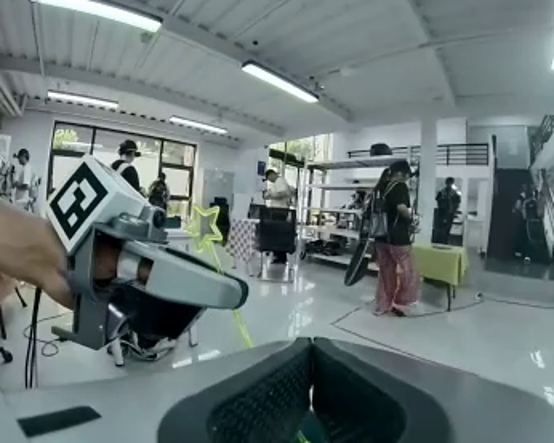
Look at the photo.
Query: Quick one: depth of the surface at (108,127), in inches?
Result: 185.6 inches
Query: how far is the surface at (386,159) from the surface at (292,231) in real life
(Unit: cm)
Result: 178.0 centimetres
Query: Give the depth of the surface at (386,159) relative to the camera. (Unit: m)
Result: 3.276 metres
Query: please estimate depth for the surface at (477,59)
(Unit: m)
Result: 1.924 metres
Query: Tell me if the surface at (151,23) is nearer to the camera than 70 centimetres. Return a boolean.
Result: False
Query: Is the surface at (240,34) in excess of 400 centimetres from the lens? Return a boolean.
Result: False
